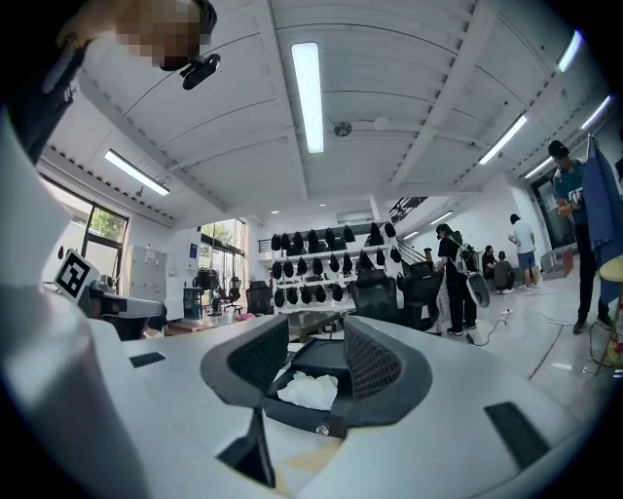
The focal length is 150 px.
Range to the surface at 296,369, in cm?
28.3 cm.
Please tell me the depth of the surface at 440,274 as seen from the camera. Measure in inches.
51.8 in.
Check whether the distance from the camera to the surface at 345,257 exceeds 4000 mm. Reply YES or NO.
NO.
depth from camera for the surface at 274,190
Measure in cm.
292.7 cm.
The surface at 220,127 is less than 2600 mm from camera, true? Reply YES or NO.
YES.
